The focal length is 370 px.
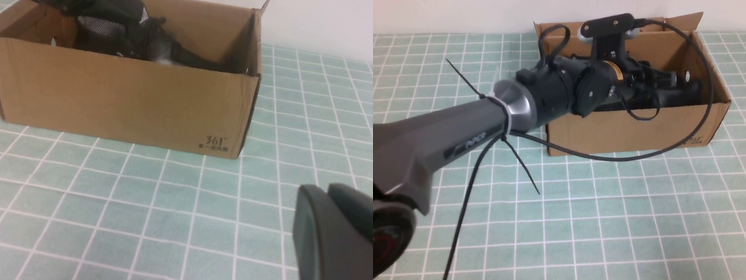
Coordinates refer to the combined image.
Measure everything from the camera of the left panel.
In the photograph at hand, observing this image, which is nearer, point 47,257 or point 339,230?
point 339,230

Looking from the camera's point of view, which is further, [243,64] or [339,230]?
[243,64]

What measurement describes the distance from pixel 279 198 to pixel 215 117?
0.409 ft

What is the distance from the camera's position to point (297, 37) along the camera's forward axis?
2.496 feet

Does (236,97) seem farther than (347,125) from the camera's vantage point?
No

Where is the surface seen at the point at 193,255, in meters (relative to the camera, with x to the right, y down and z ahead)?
(0.007, 0.117, 0.371)

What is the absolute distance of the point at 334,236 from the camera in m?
0.084

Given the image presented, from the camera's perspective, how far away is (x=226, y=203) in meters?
0.432

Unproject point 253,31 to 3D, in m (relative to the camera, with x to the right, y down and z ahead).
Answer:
(0.096, -0.156, 0.534)

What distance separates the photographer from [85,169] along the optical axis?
45.5 centimetres

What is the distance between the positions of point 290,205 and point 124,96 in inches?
9.36

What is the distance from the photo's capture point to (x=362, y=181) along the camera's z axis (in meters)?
0.483

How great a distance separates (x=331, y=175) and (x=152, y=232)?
25.2 cm

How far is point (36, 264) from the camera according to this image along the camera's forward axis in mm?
348

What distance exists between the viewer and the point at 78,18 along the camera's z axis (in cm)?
55.5

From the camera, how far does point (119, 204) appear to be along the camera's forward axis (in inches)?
16.37

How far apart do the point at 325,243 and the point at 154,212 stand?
0.341m

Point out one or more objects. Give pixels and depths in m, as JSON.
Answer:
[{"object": "box", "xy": [128, 101], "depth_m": 0.450}]
